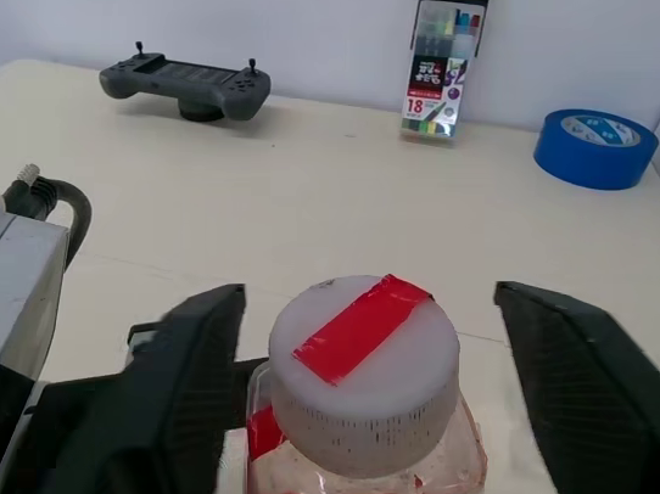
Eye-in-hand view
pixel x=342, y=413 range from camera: 8.8 cm
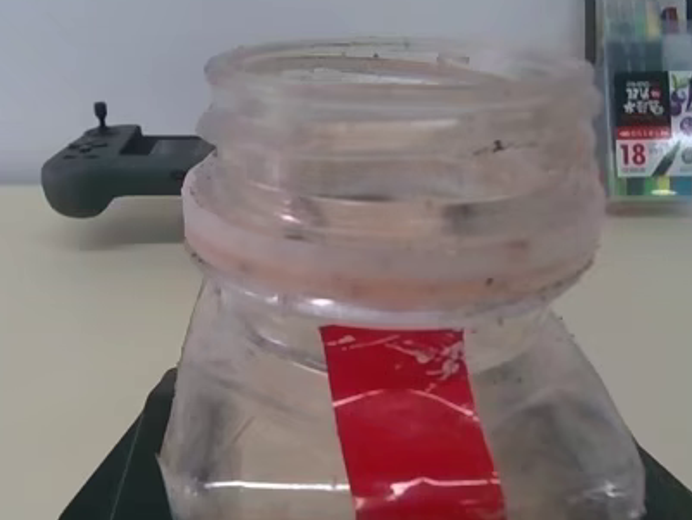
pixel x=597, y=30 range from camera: 51.9 cm
